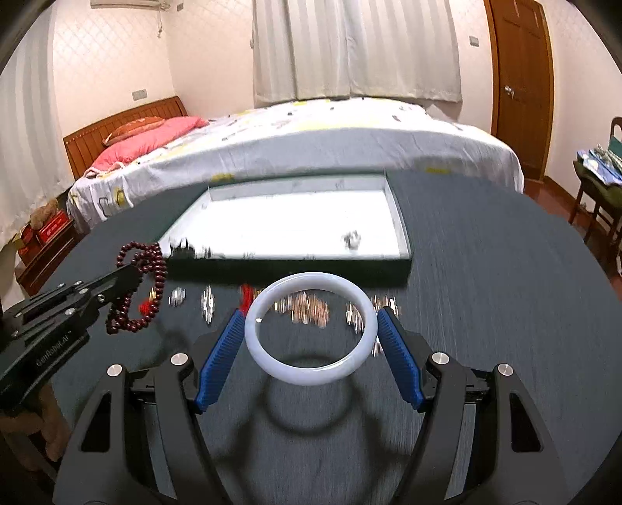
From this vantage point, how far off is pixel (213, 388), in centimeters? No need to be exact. Approx. 7 centimeters.
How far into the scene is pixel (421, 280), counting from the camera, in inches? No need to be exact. Approx. 9 inches.
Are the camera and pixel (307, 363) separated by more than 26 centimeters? Nope.
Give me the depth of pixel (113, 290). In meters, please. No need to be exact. Approx. 0.12 meters.
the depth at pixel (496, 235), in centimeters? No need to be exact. Approx. 26 centimeters.
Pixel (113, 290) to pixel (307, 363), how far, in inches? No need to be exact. Approx. 6 inches.
